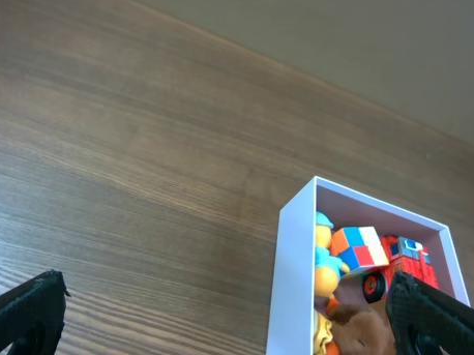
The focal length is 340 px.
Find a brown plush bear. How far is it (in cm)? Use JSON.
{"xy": [362, 332], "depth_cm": 32.7}
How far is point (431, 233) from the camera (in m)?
0.422
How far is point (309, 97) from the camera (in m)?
0.625
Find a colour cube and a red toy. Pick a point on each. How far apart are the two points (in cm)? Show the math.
Colour cube: at (357, 247), depth ≈ 39.8 cm
Red toy: at (406, 252), depth ≈ 39.8 cm
Difference across the image ≈ 5.9 cm
Depth difference = 39.8 - 39.8 = 0.0 cm
Straight-line distance = √(difference across the image² + depth difference²) = √(5.9² + 0.0²) = 5.9 cm
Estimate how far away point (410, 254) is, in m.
0.398
